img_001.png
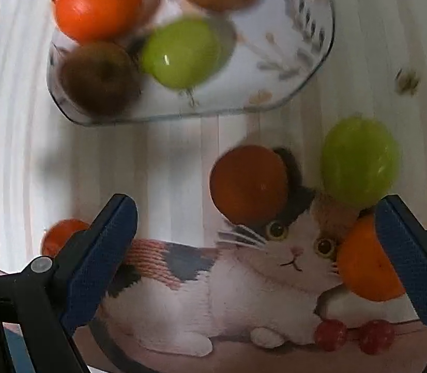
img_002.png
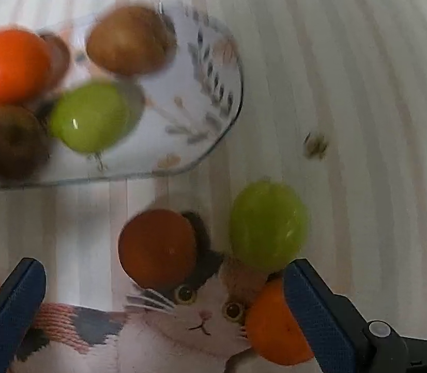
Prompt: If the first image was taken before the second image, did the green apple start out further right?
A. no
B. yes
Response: B.

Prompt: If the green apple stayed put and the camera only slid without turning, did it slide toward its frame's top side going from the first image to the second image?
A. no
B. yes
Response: B.

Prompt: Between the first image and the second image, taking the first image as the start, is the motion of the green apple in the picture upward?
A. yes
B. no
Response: B.

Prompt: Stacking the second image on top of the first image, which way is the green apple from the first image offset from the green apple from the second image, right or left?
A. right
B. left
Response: A.

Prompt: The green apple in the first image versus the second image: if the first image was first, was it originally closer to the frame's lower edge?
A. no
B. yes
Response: A.

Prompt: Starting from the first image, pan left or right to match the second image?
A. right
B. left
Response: A.

